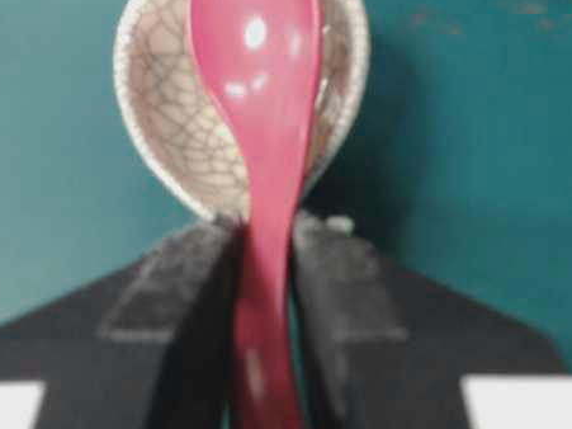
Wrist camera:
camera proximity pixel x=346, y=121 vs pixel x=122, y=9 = Pixel x=346, y=121.
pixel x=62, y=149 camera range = 22.3 cm.
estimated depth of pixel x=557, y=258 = 19.2 cm.
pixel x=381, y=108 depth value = 22.0 cm.
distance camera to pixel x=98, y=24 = 24.6 cm.
